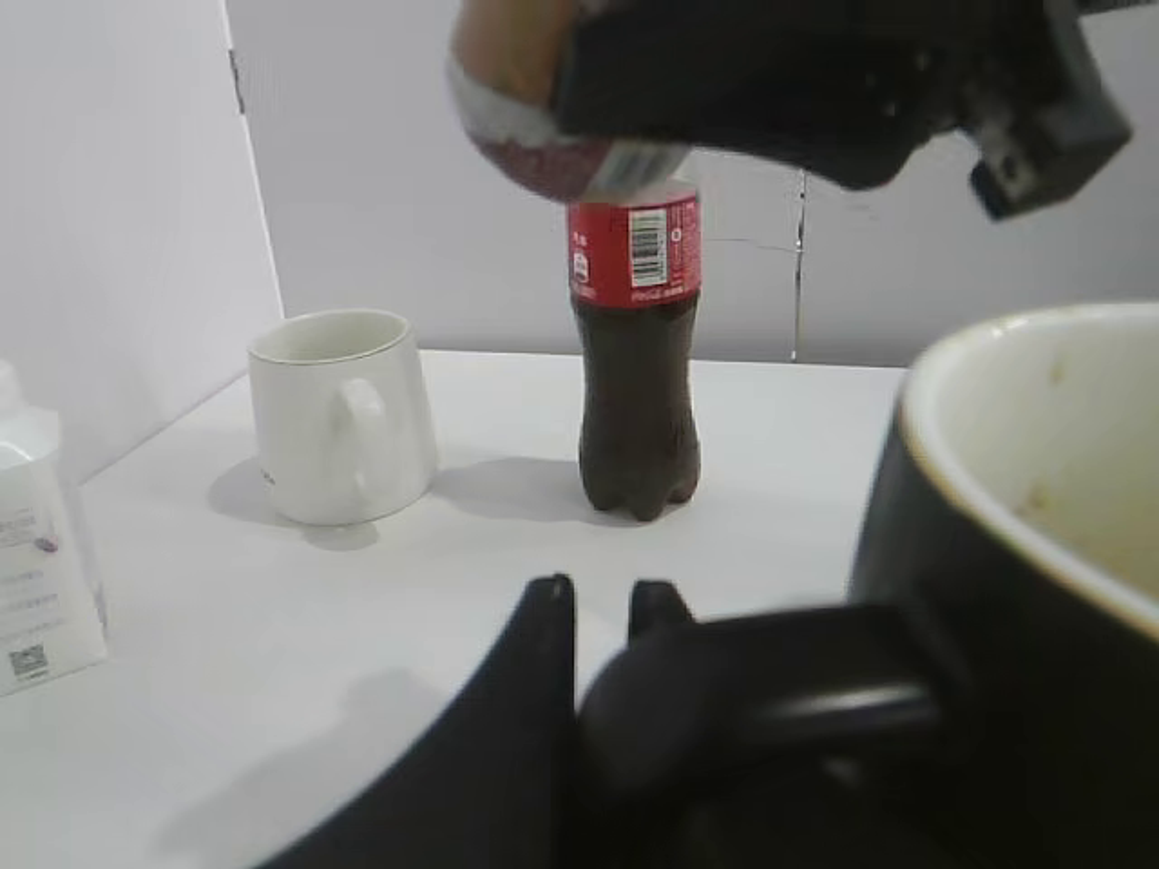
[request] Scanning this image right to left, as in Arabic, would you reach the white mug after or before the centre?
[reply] after
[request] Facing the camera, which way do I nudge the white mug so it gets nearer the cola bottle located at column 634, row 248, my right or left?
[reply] left
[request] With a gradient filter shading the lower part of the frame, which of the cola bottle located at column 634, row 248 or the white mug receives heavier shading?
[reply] the white mug
